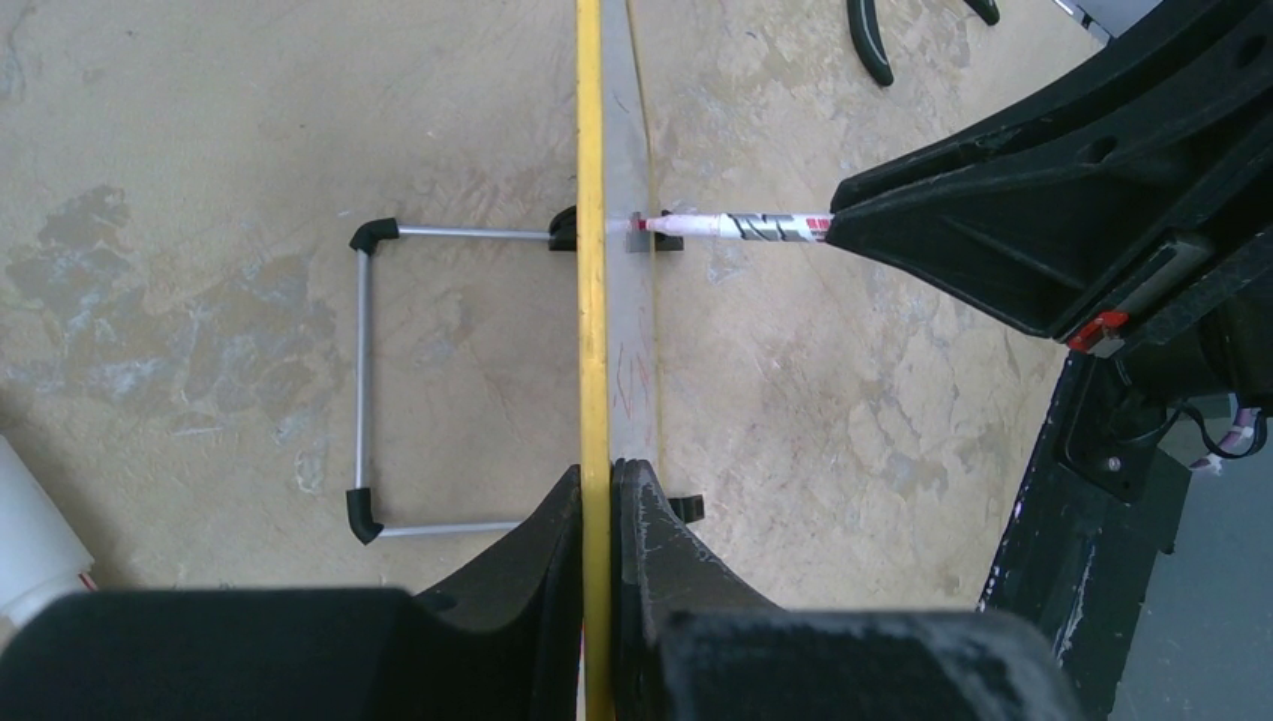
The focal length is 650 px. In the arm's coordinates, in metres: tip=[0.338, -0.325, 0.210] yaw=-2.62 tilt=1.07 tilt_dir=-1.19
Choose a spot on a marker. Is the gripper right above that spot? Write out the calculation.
Marker: pixel (779, 229)
Where the gripper would land: (538, 489)
Gap right in the picture ≈ 0.070 m
Gap up in the picture ≈ 0.089 m
Picture right, in the arm's axes = (cos(yaw), sin(yaw)) = (cos(-2.62), sin(-2.62)) = (-0.867, -0.498)
Picture up, in the arm's axes = (-sin(yaw), cos(yaw)) = (0.498, -0.867)
Move = gap right × picture right + gap up × picture up = 0.070 × (-0.867, -0.498) + 0.089 × (0.498, -0.867) = (-0.016, -0.112) m
New position = tip + move = (0.338, -0.325) + (-0.016, -0.112) = (0.322, -0.437) m
Distance to move = √((-0.016)² + (-0.112)²) = 0.113 m
Lined up (within 0.02 m)? 0.113 ≥ 0.02, so no
